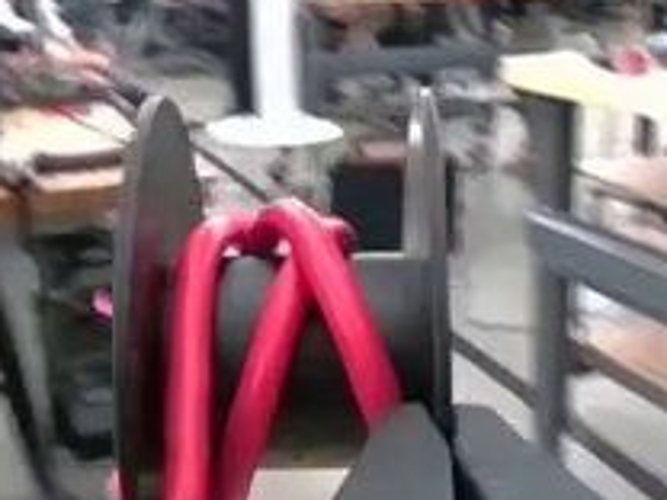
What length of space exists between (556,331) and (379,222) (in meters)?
2.087

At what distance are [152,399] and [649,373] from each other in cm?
190.1

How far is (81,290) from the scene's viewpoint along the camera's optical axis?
2.461 m

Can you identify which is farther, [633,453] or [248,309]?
[633,453]

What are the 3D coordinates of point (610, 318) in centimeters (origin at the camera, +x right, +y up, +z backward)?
(57.0, -14.3, -212.5)

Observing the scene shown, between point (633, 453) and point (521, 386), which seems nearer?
point (633, 453)

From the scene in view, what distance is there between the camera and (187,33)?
506.7 centimetres

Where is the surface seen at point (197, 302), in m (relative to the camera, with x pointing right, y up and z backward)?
(-0.017, -0.007, -0.128)

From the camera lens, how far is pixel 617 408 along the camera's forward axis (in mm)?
2804

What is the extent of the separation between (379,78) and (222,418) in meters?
5.193

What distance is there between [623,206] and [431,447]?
6.403 feet

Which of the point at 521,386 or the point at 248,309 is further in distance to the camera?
the point at 521,386

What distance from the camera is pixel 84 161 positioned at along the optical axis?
2085 millimetres

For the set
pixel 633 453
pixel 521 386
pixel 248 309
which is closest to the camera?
pixel 248 309

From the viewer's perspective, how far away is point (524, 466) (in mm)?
87

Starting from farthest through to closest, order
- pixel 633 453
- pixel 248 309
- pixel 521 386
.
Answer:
pixel 521 386, pixel 633 453, pixel 248 309

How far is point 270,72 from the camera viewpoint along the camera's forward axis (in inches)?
132.22

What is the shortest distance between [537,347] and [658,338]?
0.241 m

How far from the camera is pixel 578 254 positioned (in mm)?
1912

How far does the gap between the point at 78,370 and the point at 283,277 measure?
255.8cm

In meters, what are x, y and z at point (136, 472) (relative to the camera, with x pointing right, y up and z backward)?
(-0.024, -0.027, -0.123)

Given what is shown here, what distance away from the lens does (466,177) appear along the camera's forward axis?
524.6 cm

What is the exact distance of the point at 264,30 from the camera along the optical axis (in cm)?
331.9
